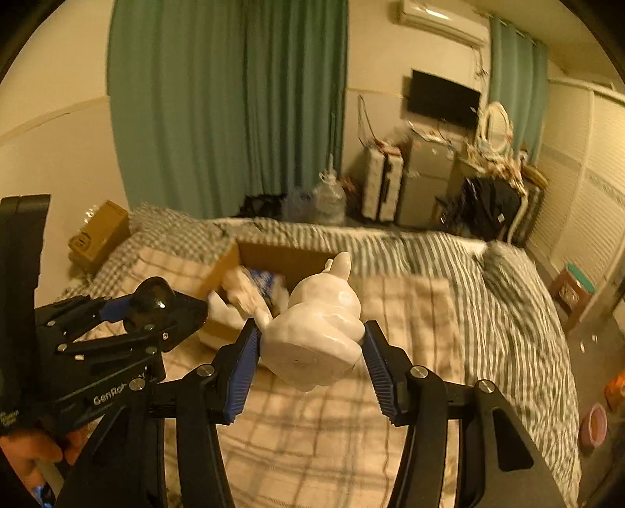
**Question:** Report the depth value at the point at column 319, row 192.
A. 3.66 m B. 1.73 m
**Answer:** B

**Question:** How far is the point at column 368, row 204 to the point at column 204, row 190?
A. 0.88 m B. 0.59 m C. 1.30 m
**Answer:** C

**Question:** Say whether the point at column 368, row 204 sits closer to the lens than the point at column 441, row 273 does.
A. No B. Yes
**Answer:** A

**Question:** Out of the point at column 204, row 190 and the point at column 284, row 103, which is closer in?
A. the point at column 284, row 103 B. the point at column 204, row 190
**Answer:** B

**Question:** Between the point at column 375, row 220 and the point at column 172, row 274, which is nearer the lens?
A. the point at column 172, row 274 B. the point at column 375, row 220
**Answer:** A

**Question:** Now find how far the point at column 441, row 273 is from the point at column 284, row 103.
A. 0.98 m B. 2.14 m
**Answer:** B

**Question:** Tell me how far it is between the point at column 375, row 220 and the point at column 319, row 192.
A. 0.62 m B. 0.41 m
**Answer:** A

